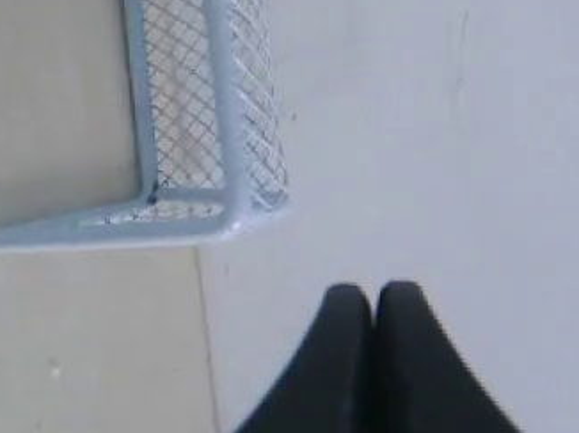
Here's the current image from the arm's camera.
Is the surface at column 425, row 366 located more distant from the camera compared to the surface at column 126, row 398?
No.
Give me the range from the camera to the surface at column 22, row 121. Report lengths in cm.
37.5
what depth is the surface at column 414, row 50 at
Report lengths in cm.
39.8
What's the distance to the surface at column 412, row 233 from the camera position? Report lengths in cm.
41.4
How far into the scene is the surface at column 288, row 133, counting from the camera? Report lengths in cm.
44.5
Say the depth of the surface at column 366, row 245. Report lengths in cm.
43.0
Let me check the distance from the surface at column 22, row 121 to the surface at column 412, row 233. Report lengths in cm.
17.9
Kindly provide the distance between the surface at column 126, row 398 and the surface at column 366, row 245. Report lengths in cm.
12.8
